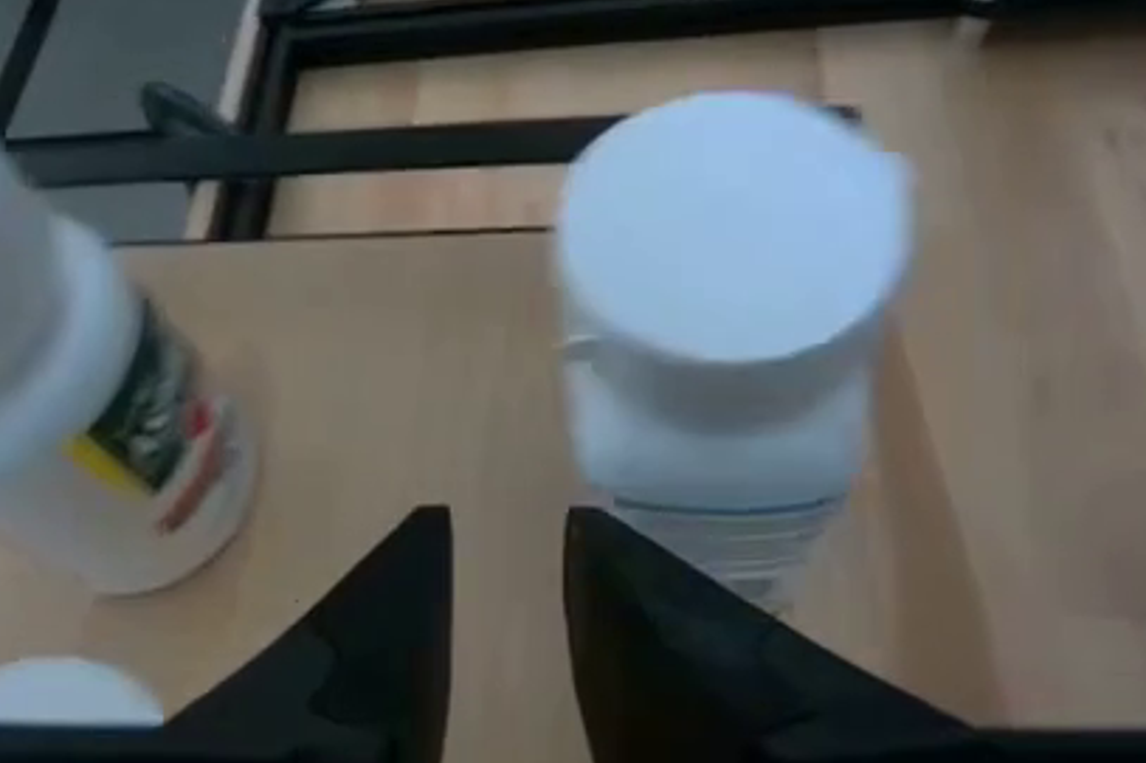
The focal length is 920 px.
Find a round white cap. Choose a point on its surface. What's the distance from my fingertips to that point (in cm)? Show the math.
Where the fingertips would meet: pixel (524, 557), depth ≈ 11.0 cm
Round white cap: pixel (736, 235), depth ≈ 10.0 cm
Forward = object depth - fingertip depth = 10.0 - 11.0 = -1.0 cm
Right of the fingertips ≈ 2.2 cm
Down from the fingertips ≈ -3.7 cm
Total distance = √(forward² + right² + down²) = √((-1.0)² + 2.2² + (-3.7)²) = 4.4 cm
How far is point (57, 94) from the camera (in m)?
1.73
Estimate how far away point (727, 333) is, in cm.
9.5
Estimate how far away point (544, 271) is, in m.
0.20
